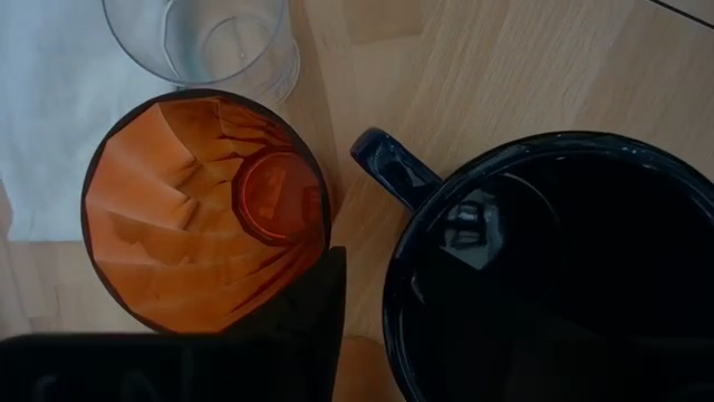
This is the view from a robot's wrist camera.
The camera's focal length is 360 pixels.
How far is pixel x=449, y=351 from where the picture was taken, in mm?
approx. 88 millimeters
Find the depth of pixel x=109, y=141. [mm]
approx. 122 millimeters
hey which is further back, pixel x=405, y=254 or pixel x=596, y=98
pixel x=596, y=98
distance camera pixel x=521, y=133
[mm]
approx. 179 millimeters
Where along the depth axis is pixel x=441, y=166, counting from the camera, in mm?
approx. 182 millimeters
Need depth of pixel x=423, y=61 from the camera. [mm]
approx. 178 millimeters
